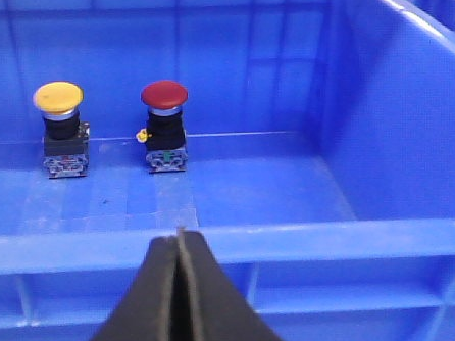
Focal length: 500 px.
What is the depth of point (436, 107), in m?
0.276
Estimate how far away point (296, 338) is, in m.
0.177
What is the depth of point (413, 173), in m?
0.298
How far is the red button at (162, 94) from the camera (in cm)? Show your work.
Physical size ≈ 3.6 cm
Edges: (141, 94), (187, 94)
Apparent size = 187 - 141 = 46 px
Distance = focal length · physical size / apparent size = 500 · 3.6 / 46 = 39.1 cm
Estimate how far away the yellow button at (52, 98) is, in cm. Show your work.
Physical size ≈ 3.7 cm
Edges: (34, 98), (83, 98)
Apparent size = 83 - 34 = 49 px
Distance = focal length · physical size / apparent size = 500 · 3.7 / 49 = 37.8 cm
